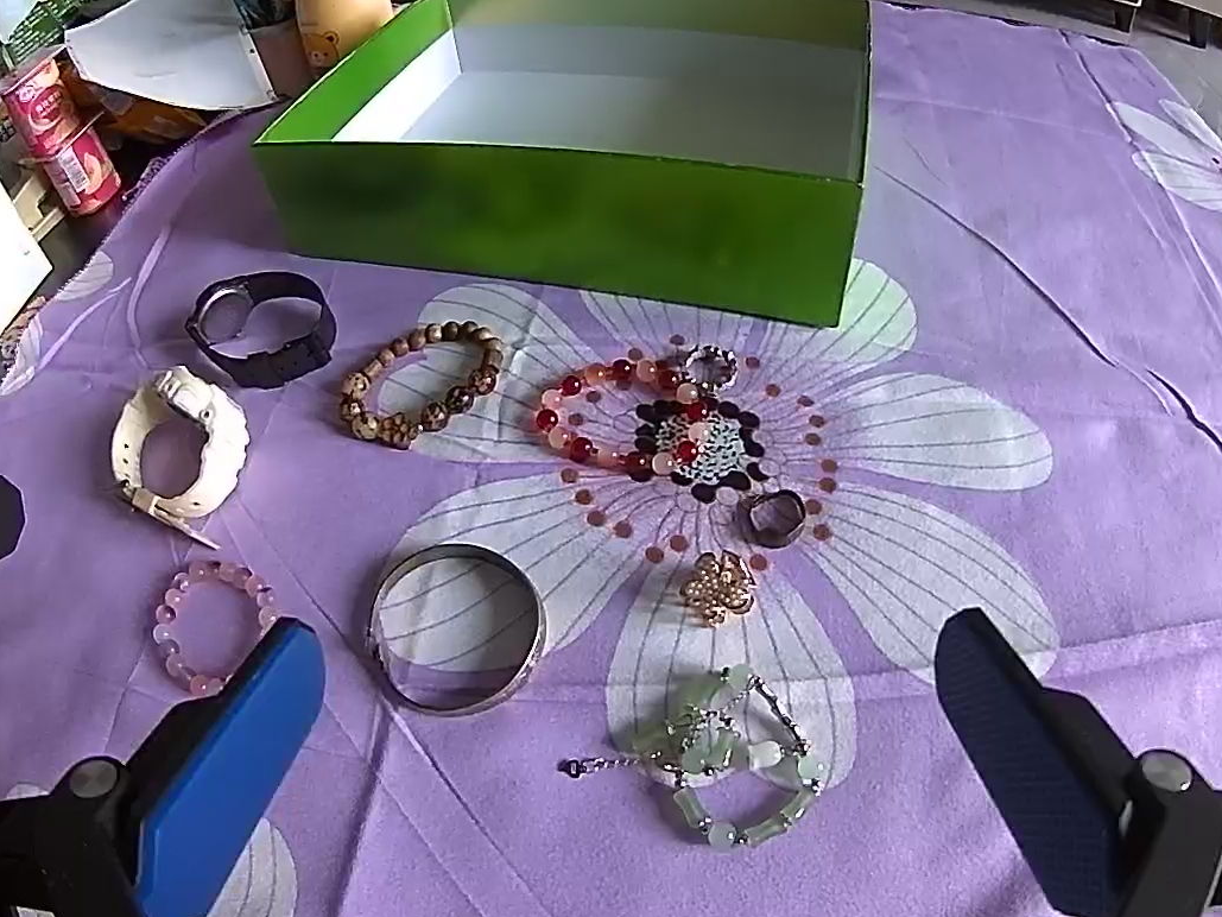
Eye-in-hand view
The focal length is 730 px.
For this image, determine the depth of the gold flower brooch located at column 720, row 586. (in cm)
Approximately 21.9cm.
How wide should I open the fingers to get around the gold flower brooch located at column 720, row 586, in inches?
Roughly 0.9in.
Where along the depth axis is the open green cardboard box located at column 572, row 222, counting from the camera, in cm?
Somewhere near 29.0cm.
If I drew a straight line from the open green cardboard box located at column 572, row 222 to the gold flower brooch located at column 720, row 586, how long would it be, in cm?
Roughly 15.7cm in a straight line.
